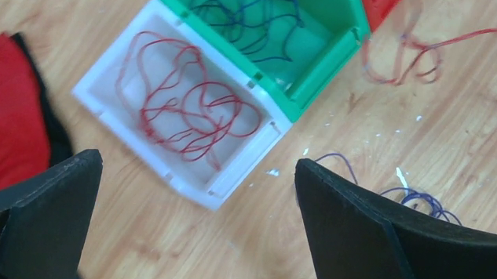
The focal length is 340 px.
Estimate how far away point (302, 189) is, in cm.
13.5
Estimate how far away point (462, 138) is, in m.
0.358
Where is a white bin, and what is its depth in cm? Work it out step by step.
Location: (95, 96)
Edges: (111, 45), (252, 168)
Size in the image = √((252 - 111)² + (168 - 45)²) = 187 px
True size ≈ 18.3 cm
Distance = focal length · true size / size in the image = 340 · 18.3 / 187 = 33.3 cm
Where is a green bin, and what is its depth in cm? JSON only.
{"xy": [323, 64], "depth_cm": 33.4}
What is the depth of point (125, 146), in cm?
39.3
